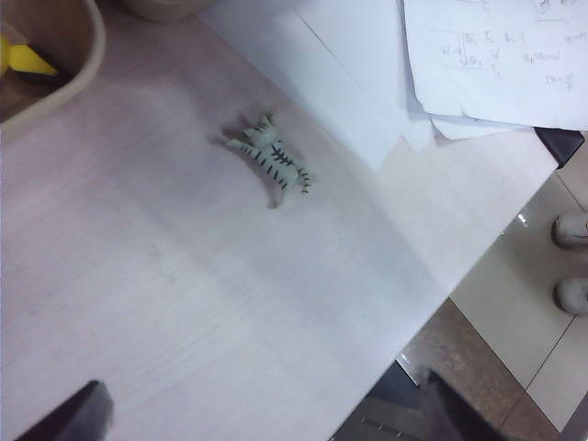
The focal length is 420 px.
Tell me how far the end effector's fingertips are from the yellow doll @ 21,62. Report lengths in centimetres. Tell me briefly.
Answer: The distance separating the yellow doll @ 21,62 from the fingertips is 22.1 centimeters.
